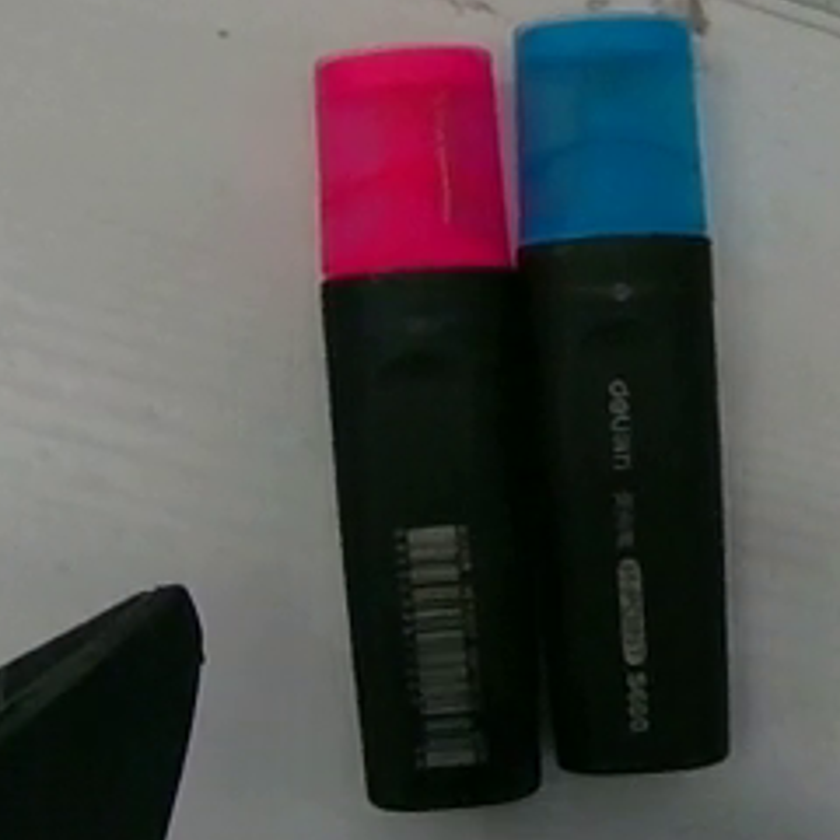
Hey, how wide's the blue cap seen at (610, 96)? In inches, please.
=> Around 1.0 inches
Any idea how wide the pink cap seen at (407, 113) is? In inches, please.
=> Around 1.0 inches
Camera distance of the barcode seen at (439, 565)? In inches, please.
=> Around 7.4 inches
